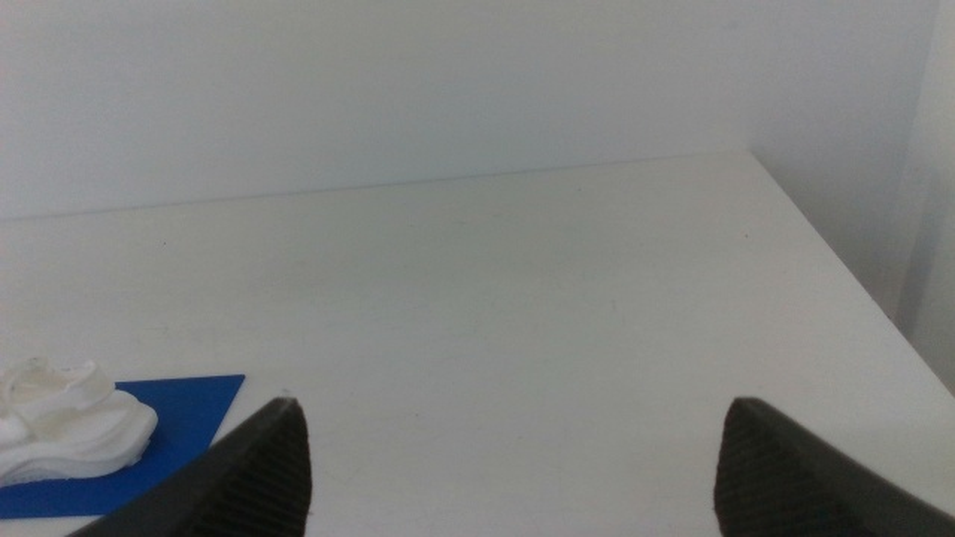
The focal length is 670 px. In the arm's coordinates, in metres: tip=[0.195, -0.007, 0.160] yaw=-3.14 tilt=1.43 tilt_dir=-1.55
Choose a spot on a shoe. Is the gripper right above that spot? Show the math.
Shoe: pixel (67, 418)
Spot straight below the gripper: below the picture
Gap right in the picture ≈ -0.233 m
Gap up in the picture ≈ 0.180 m
Picture right, in the arm's axes = (cos(yaw), sin(yaw)) = (cos(-3.14), sin(-3.14)) = (-1.000, -0.002)
Picture up, in the arm's axes = (-sin(yaw), cos(yaw)) = (0.002, -1.000)
Move = gap right × picture right + gap up × picture up = -0.233 × (-1.000, -0.002) + 0.180 × (0.002, -1.000) = (0.233, -0.180) m
Target = tip + move = (0.195, -0.007) + (0.233, -0.180) = (0.428, -0.187) m
Distance to move = √(0.233² + (-0.180)²) = 0.294 m
Lined up (within 0.02 m)? 0.294 ≥ 0.02, so no
